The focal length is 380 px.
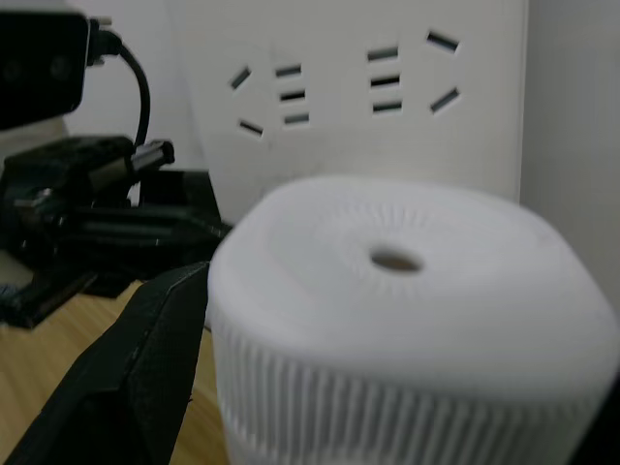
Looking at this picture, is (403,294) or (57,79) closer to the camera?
(403,294)

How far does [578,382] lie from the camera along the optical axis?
2.27 inches

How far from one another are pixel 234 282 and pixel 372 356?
0.03 metres

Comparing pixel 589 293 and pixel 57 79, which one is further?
pixel 57 79

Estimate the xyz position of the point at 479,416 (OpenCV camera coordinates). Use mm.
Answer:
(25, 27, 56)

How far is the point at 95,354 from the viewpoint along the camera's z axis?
0.06 metres

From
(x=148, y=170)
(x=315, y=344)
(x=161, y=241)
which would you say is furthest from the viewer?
(x=148, y=170)

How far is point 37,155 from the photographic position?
12.6 cm

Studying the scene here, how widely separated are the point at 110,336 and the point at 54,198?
0.07 metres

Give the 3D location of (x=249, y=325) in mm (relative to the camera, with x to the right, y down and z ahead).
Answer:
(-10, 15, 59)

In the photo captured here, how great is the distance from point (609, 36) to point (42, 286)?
0.676ft

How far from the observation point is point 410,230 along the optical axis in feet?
0.25

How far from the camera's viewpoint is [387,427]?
0.06 m

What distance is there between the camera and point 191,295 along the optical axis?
76 mm

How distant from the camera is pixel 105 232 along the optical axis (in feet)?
0.39

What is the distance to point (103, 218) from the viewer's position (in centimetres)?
12.2

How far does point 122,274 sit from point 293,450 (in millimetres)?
94

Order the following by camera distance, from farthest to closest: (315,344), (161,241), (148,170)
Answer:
(148,170)
(161,241)
(315,344)

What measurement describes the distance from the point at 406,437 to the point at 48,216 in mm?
118

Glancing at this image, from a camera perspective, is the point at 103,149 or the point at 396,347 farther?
the point at 103,149

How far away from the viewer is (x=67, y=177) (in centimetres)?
12.0

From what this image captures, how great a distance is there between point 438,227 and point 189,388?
6.0 centimetres

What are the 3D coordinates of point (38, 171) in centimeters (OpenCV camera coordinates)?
(-8.9, -2.0, 12.0)
